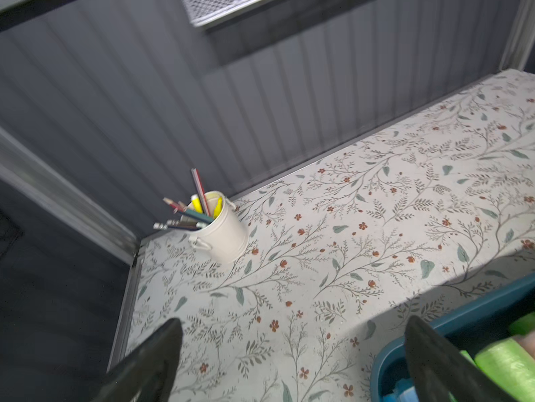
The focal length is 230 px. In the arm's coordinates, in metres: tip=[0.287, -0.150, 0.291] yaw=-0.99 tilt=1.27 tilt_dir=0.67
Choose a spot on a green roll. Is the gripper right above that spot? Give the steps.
Green roll: pixel (504, 362)
Spot straight below the gripper: below the image
Offset right in the image ≈ 0.150 m
Offset up in the image ≈ 0.017 m
Image right, in the arm's axes = (cos(yaw), sin(yaw)) = (cos(-0.99), sin(-0.99)) = (0.549, -0.836)
Image up, in the arm's axes = (-sin(yaw), cos(yaw)) = (0.836, 0.549)
Move = offset right × image right + offset up × image up = 0.150 × (0.549, -0.836) + 0.017 × (0.836, 0.549) = (0.097, -0.116) m
New position = tip + move = (0.287, -0.150) + (0.097, -0.116) = (0.384, -0.266) m
Length of the move = √(0.097² + (-0.116)²) = 0.151 m
Lined up (within 0.02 m)? 0.151 ≥ 0.02, so no
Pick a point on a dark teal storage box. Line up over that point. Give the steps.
Dark teal storage box: pixel (475, 325)
Spot straight below the gripper: below the image
Offset right in the image ≈ 0.167 m
Offset up in the image ≈ 0.065 m
Image right, in the arm's axes = (cos(yaw), sin(yaw)) = (cos(-0.99), sin(-0.99)) = (0.549, -0.836)
Image up, in the arm's axes = (-sin(yaw), cos(yaw)) = (0.836, 0.549)
Move = offset right × image right + offset up × image up = 0.167 × (0.549, -0.836) + 0.065 × (0.836, 0.549) = (0.146, -0.104) m
New position = tip + move = (0.287, -0.150) + (0.146, -0.104) = (0.433, -0.254) m
Length of the move = √(0.146² + (-0.104)²) = 0.179 m
Lined up already (within 0.02 m)? 0.179 ≥ 0.02, so no
